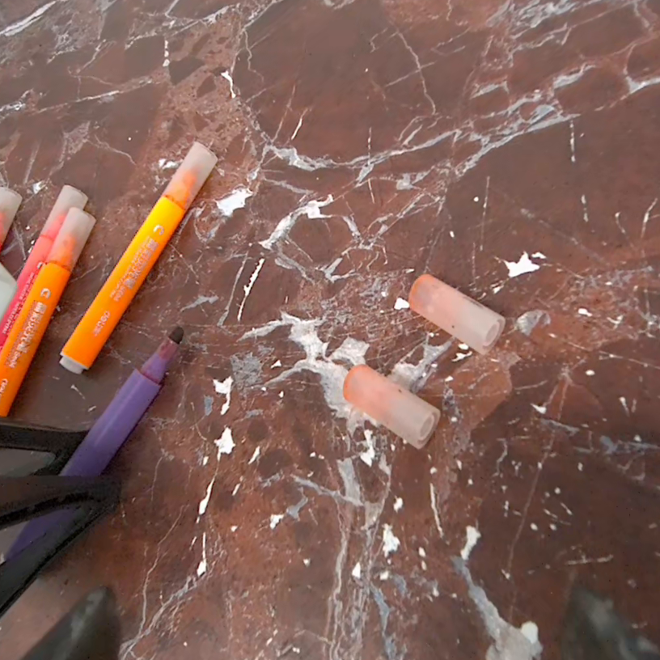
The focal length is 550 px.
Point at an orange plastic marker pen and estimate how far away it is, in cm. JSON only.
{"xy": [86, 340], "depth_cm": 28.0}
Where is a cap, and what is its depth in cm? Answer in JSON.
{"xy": [372, 394], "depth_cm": 20.9}
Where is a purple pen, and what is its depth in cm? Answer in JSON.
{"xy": [107, 434], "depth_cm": 25.2}
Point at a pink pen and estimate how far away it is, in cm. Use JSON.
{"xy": [70, 199], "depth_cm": 34.1}
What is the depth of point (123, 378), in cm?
27.7
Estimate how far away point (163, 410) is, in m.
0.26
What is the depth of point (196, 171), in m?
0.31
